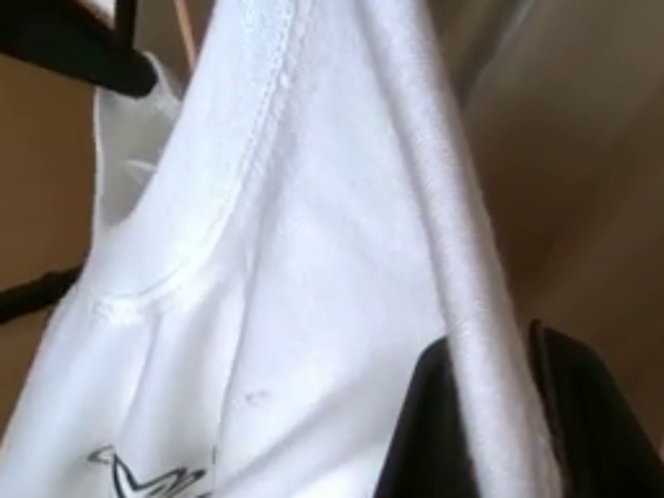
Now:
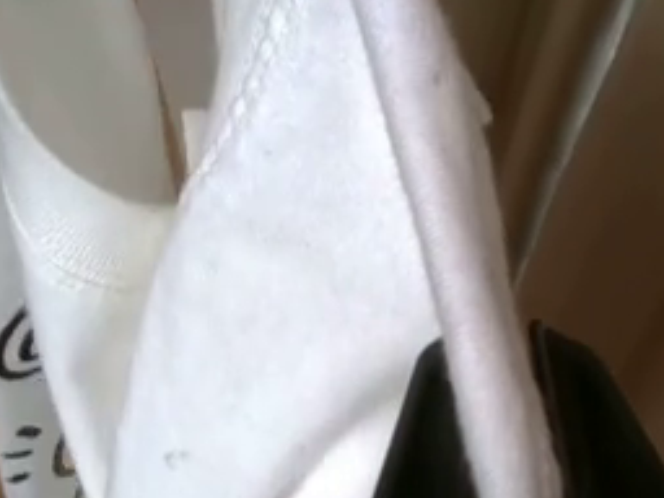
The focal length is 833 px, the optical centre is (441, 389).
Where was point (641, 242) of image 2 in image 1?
[550, 142]
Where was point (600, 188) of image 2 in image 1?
[522, 83]
